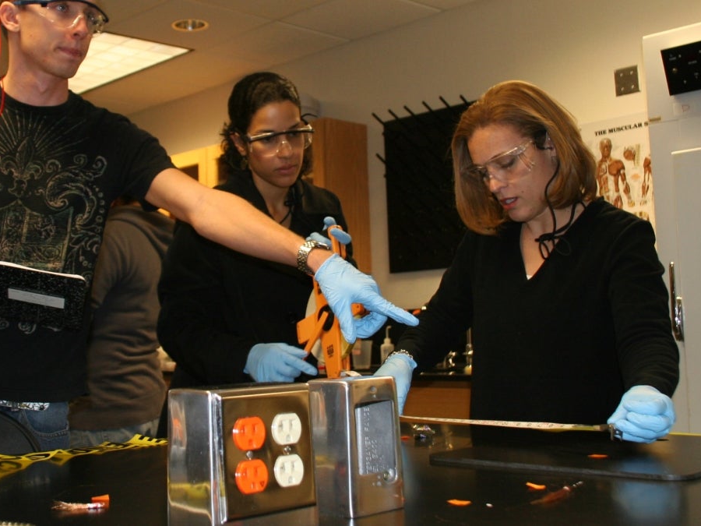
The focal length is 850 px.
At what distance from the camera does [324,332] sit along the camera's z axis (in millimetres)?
1672

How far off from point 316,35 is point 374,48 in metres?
0.30

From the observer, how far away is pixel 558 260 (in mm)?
1653

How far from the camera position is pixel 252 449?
88cm

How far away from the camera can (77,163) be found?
1637 mm

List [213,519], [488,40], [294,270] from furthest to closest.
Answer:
[488,40] → [294,270] → [213,519]

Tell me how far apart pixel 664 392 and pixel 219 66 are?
397 cm

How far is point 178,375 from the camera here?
2131 millimetres

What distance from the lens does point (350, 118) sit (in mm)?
4520

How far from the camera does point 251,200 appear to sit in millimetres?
2139

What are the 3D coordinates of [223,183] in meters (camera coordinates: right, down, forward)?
(-0.34, -0.21, 2.29)

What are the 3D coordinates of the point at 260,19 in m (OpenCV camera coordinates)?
(-0.44, -1.18, 4.13)

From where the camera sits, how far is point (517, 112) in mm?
1667

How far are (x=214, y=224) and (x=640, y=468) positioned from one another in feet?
2.86

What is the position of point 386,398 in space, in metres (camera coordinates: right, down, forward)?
(0.04, 0.15, 0.93)

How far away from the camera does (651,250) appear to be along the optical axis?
1551 millimetres

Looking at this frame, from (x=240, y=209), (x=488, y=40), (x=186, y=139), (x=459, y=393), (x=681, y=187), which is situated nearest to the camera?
(x=240, y=209)

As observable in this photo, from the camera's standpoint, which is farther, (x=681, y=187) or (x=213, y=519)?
(x=681, y=187)

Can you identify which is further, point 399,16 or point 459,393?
point 399,16

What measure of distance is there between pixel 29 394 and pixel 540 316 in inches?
37.6

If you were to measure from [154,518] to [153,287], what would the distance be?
1837mm

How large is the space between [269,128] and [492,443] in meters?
1.05

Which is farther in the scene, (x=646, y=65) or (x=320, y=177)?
(x=320, y=177)
